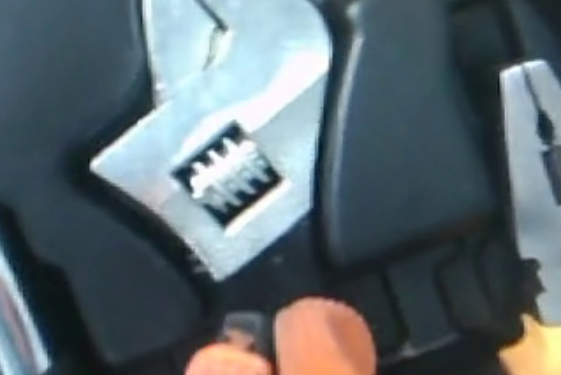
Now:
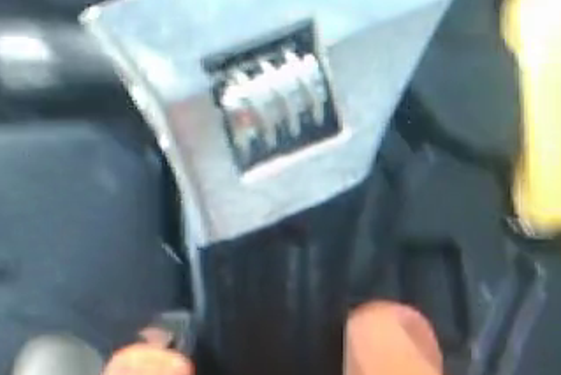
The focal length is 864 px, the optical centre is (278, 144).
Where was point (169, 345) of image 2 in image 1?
on the gripper
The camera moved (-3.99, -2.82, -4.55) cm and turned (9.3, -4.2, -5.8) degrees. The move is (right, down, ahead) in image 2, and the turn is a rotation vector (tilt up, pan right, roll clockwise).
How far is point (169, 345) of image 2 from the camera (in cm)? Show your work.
Match in image 1: it moves with the camera, so can't triangulate
Depth by eye ≈ 10.2 cm
